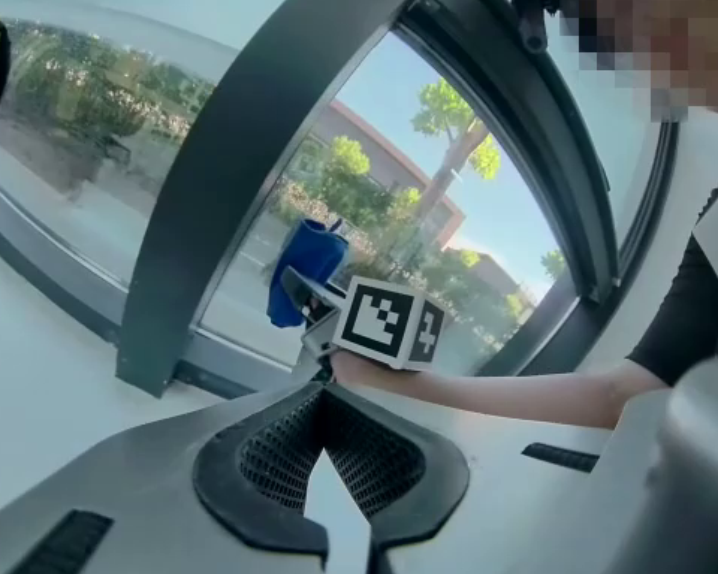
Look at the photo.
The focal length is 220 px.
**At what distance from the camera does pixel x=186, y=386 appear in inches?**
11.1

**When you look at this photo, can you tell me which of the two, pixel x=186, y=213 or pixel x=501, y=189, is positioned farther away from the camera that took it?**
pixel x=501, y=189

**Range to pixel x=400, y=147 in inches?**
12.9

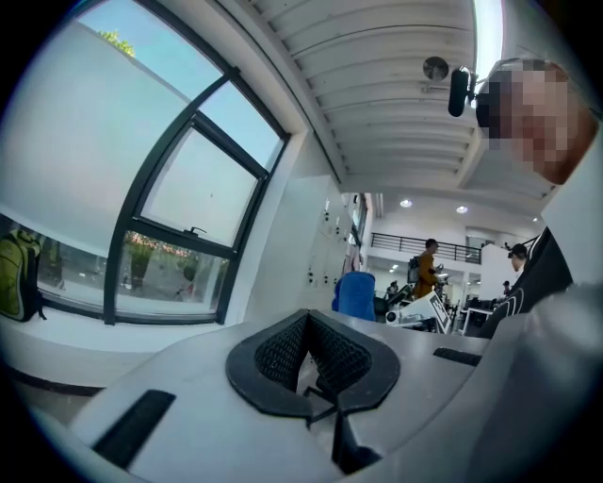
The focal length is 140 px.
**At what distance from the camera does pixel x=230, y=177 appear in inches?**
43.5

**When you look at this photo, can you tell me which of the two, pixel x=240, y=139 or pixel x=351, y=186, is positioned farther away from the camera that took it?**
pixel x=351, y=186

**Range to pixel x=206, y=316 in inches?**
42.3

